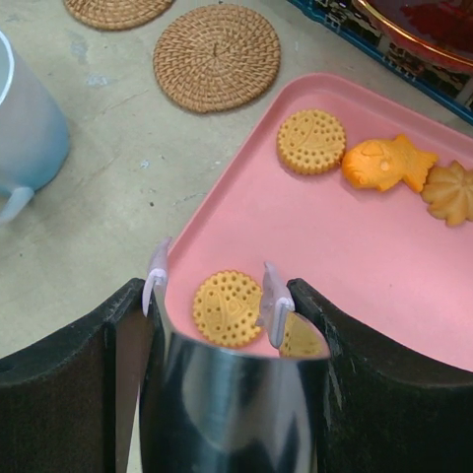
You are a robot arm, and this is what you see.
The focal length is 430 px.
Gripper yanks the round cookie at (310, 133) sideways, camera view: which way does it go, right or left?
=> left
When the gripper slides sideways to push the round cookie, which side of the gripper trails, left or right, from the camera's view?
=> left
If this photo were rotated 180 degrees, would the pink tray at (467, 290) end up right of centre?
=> no
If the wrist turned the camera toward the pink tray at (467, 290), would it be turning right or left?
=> right
